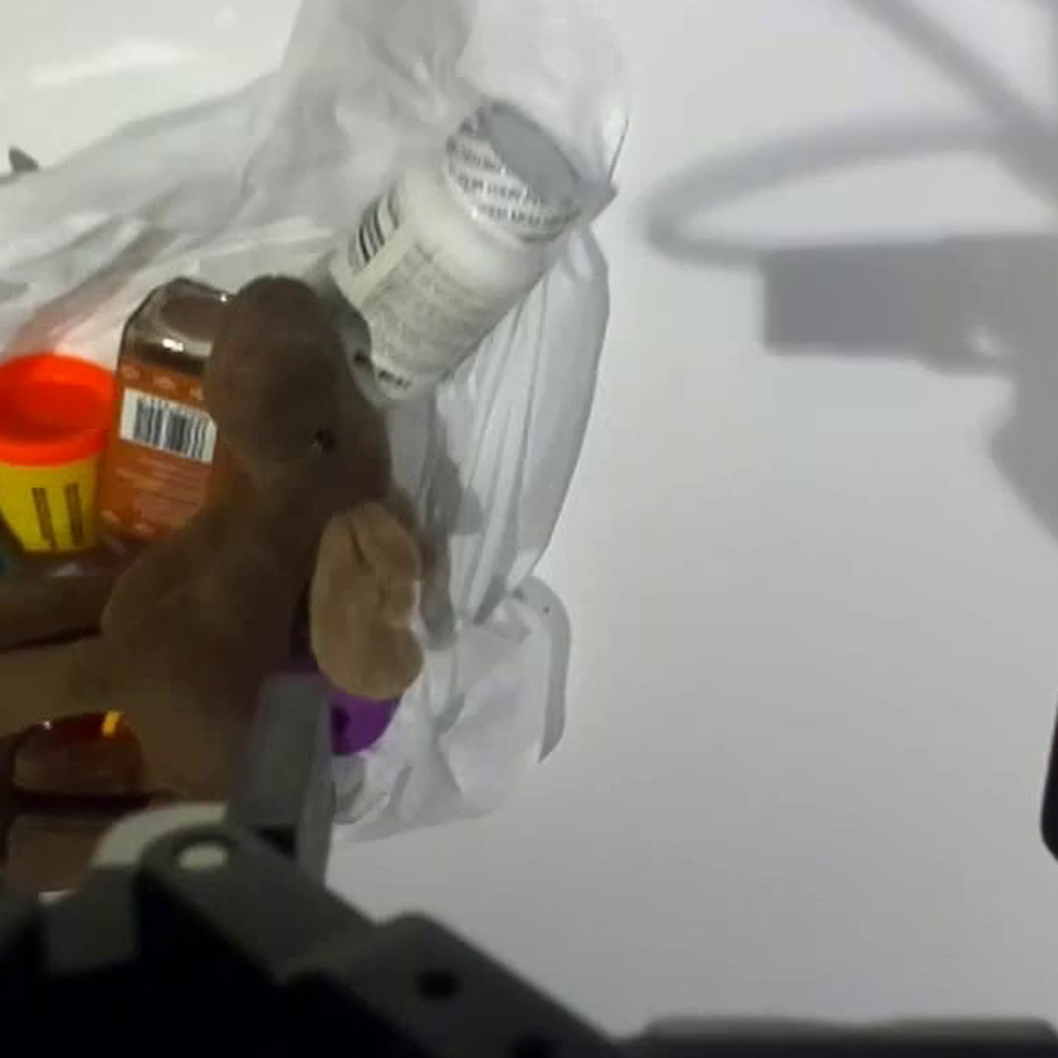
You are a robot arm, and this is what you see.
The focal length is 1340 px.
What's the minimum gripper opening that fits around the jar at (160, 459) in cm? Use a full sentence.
For the jar at (160, 459), the width is 3 centimeters.
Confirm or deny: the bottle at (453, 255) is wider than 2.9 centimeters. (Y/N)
Y.
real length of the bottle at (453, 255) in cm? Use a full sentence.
Tip to tip, the bottle at (453, 255) measures about 8 centimeters.
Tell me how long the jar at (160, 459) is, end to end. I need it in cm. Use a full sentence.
Based on the photo, the length of the jar at (160, 459) is estimated at 8 centimeters.
